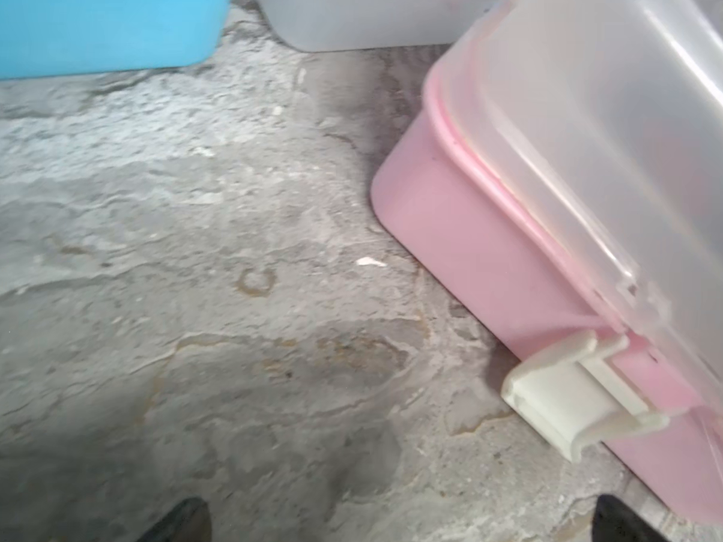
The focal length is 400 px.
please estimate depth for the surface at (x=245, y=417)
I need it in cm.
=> 14.1 cm
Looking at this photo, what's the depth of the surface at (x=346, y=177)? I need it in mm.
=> 177 mm
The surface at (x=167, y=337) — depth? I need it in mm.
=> 138 mm
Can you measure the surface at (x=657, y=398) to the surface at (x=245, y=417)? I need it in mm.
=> 147 mm
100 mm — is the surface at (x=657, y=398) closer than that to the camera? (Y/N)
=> N
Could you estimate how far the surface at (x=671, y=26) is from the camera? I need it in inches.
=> 3.3 in
